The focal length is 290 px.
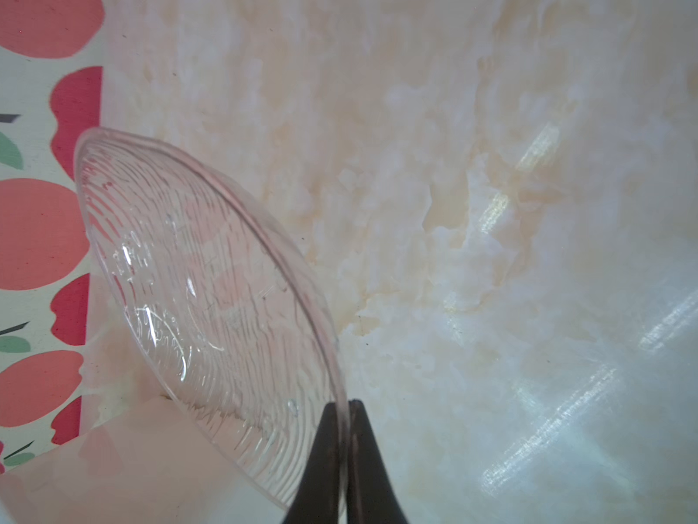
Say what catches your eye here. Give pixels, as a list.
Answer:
- clear glass plate (209, 290)

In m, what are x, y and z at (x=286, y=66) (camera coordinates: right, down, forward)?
(-0.052, -0.153, 0.237)

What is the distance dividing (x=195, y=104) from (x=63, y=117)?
9.85 inches

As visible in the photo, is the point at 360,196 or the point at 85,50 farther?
the point at 85,50

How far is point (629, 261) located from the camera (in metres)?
0.158

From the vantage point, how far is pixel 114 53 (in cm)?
35.8

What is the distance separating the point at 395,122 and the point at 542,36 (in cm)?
8.8

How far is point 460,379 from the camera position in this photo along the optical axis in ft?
0.707

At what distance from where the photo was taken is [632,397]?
0.169m

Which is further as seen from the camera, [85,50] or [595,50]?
[85,50]

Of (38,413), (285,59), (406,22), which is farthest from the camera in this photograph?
(38,413)

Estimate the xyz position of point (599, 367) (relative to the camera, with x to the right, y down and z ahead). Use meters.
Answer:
(0.144, 0.057, 0.174)

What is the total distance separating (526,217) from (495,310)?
0.058m

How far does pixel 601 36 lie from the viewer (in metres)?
0.145

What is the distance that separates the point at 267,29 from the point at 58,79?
336 millimetres

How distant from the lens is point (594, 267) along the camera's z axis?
165mm

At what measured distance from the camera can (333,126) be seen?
0.740 feet

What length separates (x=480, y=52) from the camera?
170 mm
